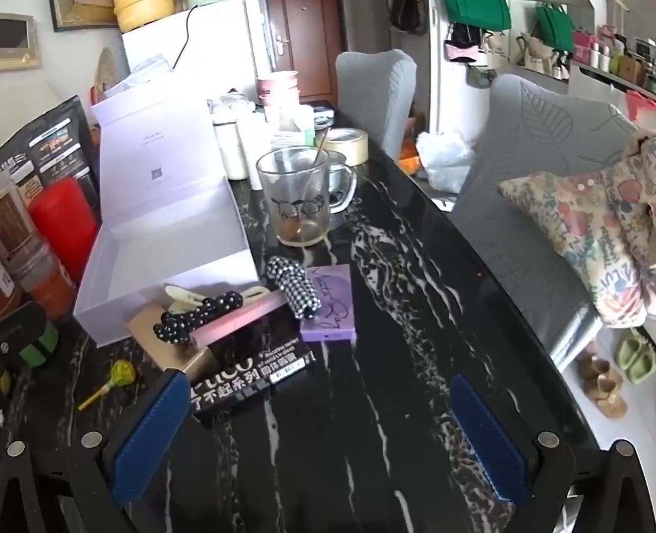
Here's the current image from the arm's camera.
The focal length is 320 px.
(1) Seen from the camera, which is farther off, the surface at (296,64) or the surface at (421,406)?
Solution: Comparing the surface at (296,64) with the surface at (421,406), the object at greater depth is the surface at (296,64).
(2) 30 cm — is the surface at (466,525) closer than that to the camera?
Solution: Yep
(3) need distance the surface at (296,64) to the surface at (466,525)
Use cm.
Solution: The segment joining the surface at (296,64) and the surface at (466,525) has a length of 419.1 cm.
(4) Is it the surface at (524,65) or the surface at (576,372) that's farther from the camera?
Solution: Of the surface at (524,65) and the surface at (576,372), the more distant from the viewpoint is the surface at (524,65).
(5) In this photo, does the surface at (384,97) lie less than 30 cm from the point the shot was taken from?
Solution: Nope
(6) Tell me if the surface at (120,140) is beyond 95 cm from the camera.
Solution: Nope
